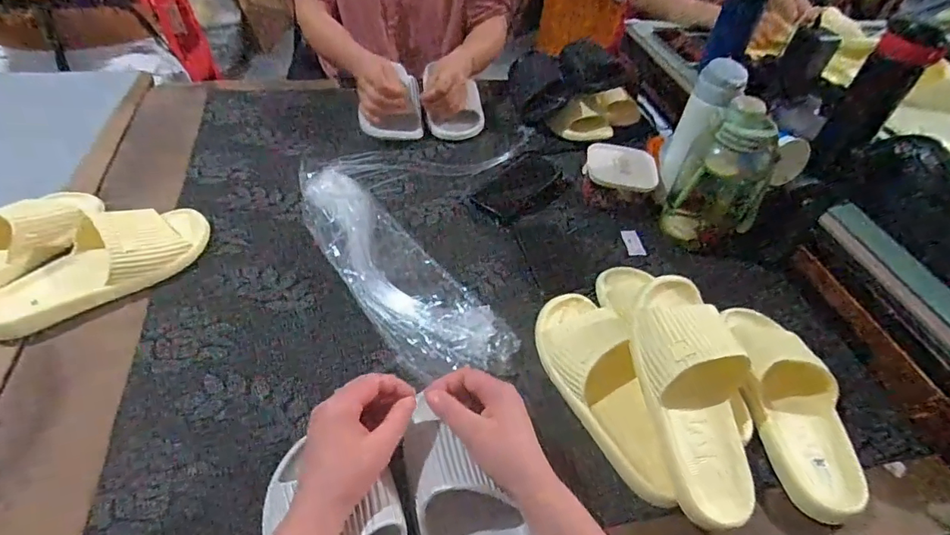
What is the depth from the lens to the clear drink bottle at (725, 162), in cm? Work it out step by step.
Edge pixels: (762, 100), (689, 248)
Actual size parallel to the image plane ≈ 23.8 cm
Apparent size = sqrt((762 - 689)^2 + (248 - 100)^2) = 165 px
Focal length ≈ 490 px
Depth = focal length * actual size / apparent size = 490 * 23.8 / 165 = 70.7 cm
